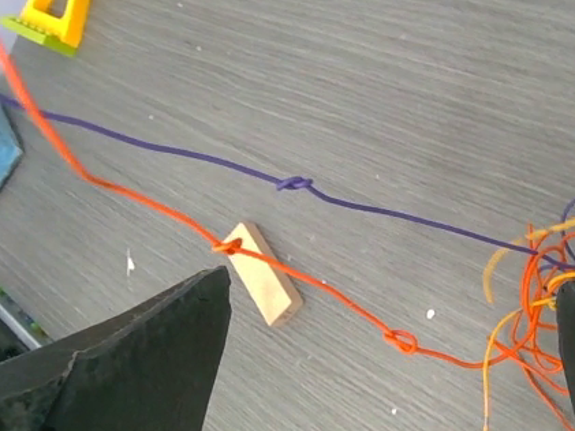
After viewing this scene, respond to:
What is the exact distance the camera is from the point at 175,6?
0.548 m

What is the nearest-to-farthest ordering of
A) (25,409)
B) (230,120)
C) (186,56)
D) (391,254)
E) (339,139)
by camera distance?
(25,409), (391,254), (339,139), (230,120), (186,56)

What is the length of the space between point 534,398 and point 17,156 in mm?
560

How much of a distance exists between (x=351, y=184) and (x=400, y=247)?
0.192 feet

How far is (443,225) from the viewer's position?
34.7cm

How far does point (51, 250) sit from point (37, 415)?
0.550m

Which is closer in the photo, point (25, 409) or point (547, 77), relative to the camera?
point (25, 409)

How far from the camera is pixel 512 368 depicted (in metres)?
0.305

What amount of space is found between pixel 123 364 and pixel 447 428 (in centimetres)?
26.9

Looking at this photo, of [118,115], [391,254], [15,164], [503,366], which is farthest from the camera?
[15,164]

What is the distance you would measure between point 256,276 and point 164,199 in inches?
5.29

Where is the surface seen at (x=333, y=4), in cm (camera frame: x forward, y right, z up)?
(43.3, 3.5, 15.4)

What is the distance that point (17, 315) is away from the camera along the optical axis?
0.609m

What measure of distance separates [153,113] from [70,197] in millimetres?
123

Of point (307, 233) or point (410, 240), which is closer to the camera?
point (410, 240)

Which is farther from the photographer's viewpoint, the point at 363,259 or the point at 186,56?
the point at 186,56

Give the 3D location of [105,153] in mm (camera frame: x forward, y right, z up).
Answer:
(573, -159, 56)

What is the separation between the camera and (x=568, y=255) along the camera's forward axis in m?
0.296

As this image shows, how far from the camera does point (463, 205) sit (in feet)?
1.117

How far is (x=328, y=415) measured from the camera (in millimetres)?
375

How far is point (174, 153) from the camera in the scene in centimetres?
51.4

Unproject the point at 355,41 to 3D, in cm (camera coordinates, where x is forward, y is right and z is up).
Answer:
(41.5, 4.9, 12.2)

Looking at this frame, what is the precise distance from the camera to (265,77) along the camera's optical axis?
0.464 m
